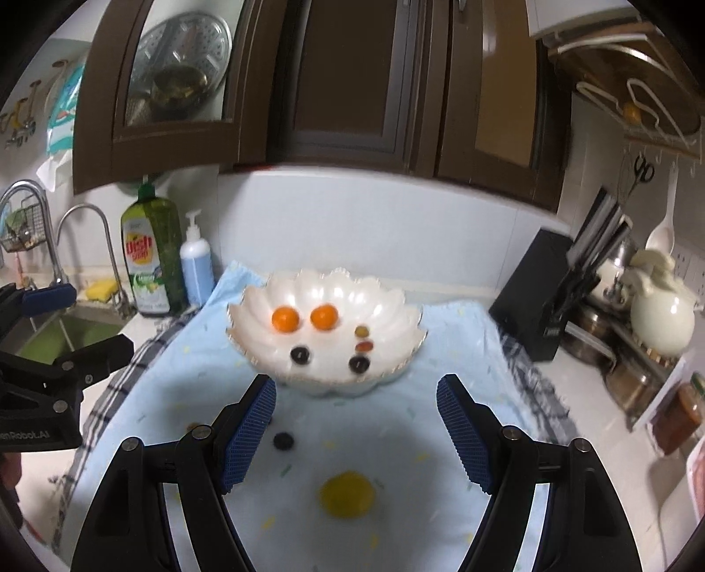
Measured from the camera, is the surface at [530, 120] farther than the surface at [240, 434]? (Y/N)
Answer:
Y.
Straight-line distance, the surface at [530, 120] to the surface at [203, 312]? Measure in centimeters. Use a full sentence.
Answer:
Measured point to point, the surface at [530, 120] and the surface at [203, 312] are 82.2 centimeters apart.
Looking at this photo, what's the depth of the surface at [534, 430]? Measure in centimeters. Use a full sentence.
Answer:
Along the camera's viewing axis, the surface at [534, 430] is 27.6 centimeters out.
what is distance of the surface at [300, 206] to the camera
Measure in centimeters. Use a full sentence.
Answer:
The surface at [300, 206] appears at a camera distance of 45.4 centimeters.
